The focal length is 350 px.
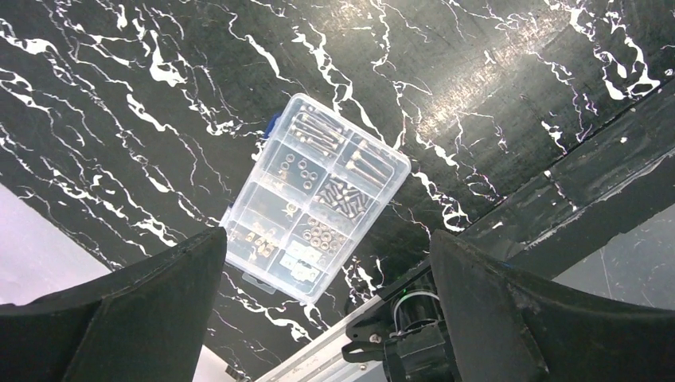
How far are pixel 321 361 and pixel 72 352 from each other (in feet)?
1.538

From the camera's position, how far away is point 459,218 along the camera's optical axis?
15.46 inches

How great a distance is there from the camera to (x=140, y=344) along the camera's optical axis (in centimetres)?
8.4

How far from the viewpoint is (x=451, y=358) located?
297 millimetres

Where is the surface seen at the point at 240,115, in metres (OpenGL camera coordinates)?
(-0.098, 0.085, -0.371)

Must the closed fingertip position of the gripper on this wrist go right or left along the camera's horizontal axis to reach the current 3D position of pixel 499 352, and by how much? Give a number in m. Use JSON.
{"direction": "right", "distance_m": 0.046}

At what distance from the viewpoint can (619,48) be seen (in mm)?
322

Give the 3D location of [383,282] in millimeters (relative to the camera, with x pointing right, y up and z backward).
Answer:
(65, -111, -430)

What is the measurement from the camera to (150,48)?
1.163ft

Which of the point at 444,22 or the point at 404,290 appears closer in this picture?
the point at 444,22

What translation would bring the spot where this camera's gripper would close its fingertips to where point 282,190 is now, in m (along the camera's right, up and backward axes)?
(-0.048, 0.021, -0.206)

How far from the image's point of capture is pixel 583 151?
0.358 meters

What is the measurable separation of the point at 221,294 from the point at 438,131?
13.30 inches

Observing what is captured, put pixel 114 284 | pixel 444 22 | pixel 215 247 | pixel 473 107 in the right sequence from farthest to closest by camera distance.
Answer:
pixel 473 107
pixel 444 22
pixel 215 247
pixel 114 284

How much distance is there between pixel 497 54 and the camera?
332mm

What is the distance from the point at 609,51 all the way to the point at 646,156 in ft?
0.397

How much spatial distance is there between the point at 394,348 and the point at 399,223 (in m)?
0.137

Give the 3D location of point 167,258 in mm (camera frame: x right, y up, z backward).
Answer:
(-50, -20, -105)

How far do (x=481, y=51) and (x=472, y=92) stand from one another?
0.039m

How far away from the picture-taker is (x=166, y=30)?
0.348m

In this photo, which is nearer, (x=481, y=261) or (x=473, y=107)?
(x=481, y=261)

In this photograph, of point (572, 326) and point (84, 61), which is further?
point (84, 61)

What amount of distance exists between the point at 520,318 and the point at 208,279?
4.09 inches

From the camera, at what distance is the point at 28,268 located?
1.363ft

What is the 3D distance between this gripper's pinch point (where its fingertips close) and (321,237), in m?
0.225

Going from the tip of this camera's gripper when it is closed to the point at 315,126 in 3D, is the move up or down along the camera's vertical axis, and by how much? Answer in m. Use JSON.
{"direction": "up", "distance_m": 0.083}

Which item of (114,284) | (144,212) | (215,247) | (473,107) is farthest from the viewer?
(144,212)
